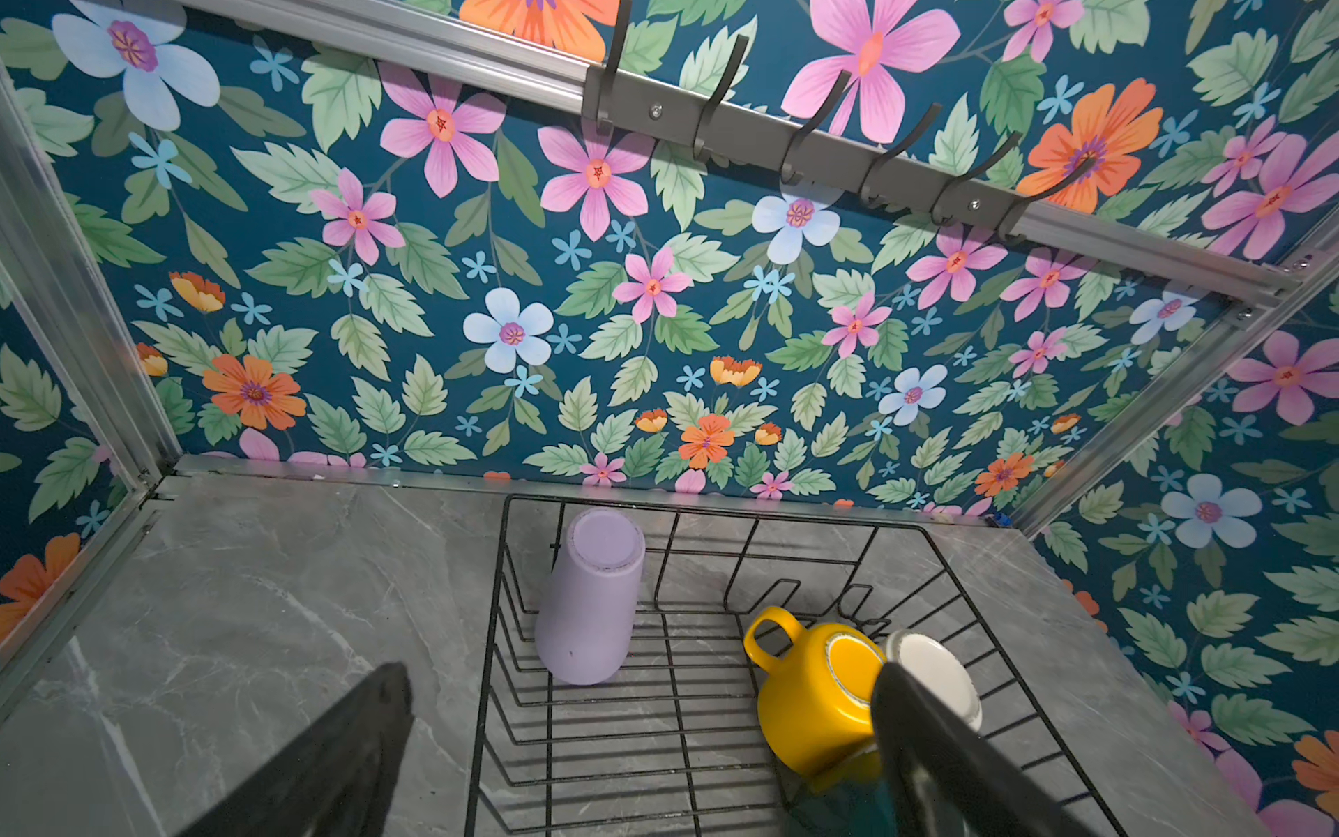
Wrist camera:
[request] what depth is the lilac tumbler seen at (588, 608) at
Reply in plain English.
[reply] The depth of the lilac tumbler seen at (588, 608) is 34.6cm.
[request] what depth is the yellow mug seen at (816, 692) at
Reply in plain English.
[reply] The depth of the yellow mug seen at (816, 692) is 34.2cm.
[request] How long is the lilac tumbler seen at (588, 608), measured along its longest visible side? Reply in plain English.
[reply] Measured along its longest side, the lilac tumbler seen at (588, 608) is about 14.6cm.
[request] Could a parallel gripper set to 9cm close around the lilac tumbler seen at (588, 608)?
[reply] Yes.
